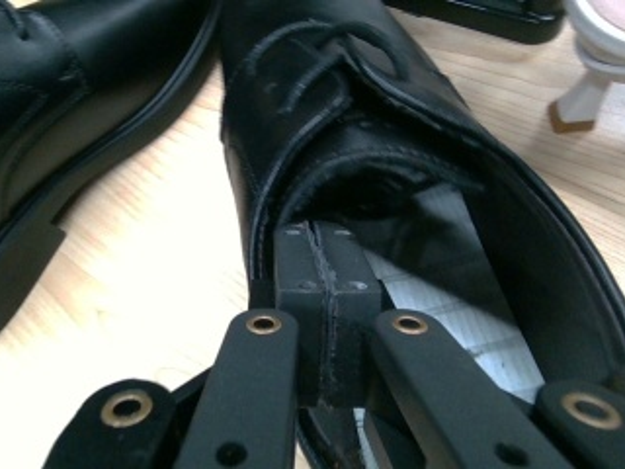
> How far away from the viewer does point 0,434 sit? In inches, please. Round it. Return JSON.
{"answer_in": 7}
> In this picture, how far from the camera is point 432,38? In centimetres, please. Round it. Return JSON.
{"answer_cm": 23}
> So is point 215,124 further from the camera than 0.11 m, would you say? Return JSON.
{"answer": true}
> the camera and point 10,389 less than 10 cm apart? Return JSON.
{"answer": false}
